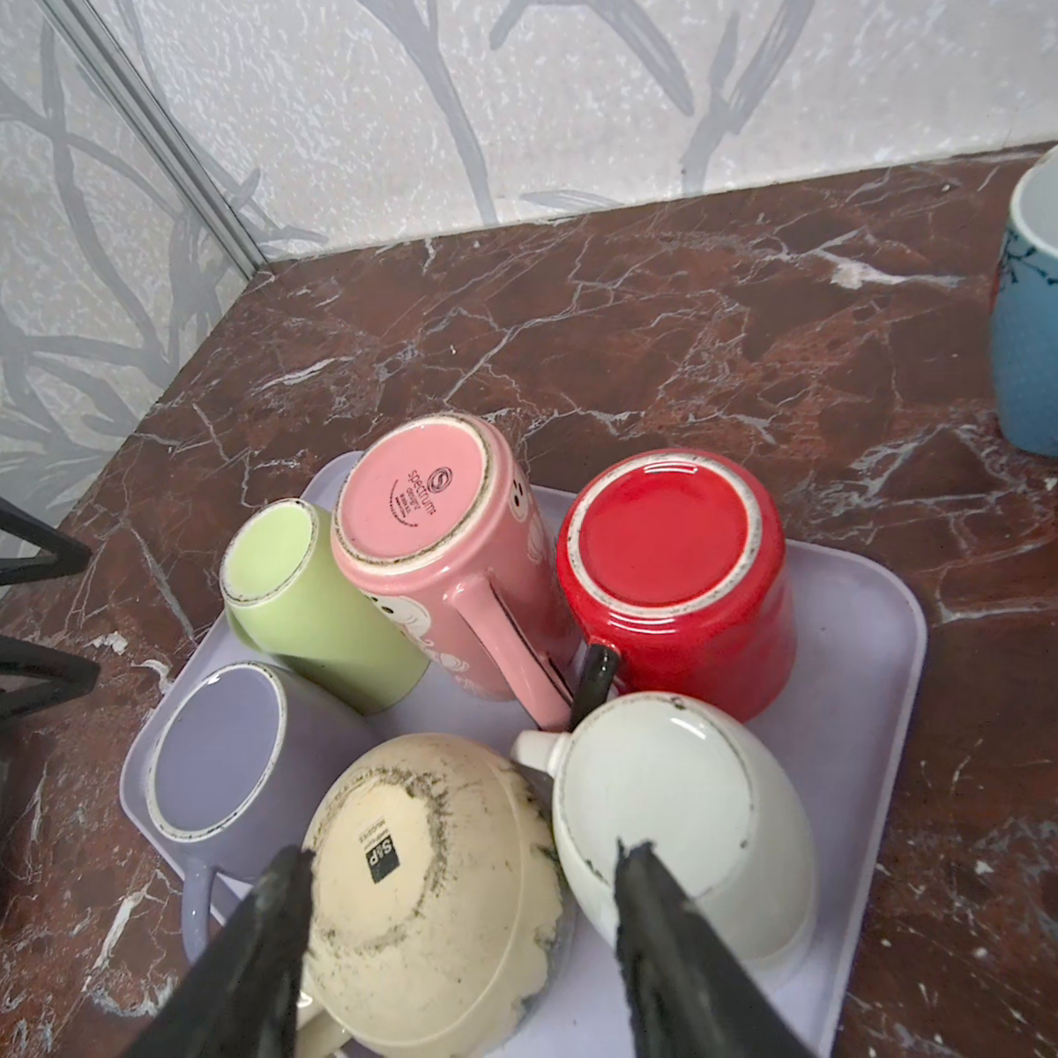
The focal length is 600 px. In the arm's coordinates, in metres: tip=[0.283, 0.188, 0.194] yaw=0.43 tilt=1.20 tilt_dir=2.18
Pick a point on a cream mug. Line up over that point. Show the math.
Cream mug: at (428, 880)
Spot straight below the gripper: (656, 978)
Gap right in the picture ~ -0.050 m
Gap up in the picture ~ 0.020 m
Picture right, in the arm's axes = (cos(yaw), sin(yaw)) = (cos(0.43), sin(0.43)) = (0.909, 0.417)
Picture up, in the arm's axes = (-sin(yaw), cos(yaw)) = (-0.417, 0.909)
Move = gap right * picture right + gap up * picture up = -0.050 * (0.909, 0.417) + 0.020 * (-0.417, 0.909) = (-0.054, -0.003) m
Target = tip + move = (0.283, 0.188) + (-0.054, -0.003) = (0.229, 0.185) m
Length of the move = sqrt((-0.054)**2 + (-0.003)**2) = 0.054 m
Lined up before the move (within 0.02 m)? 0.054 >= 0.02, so no
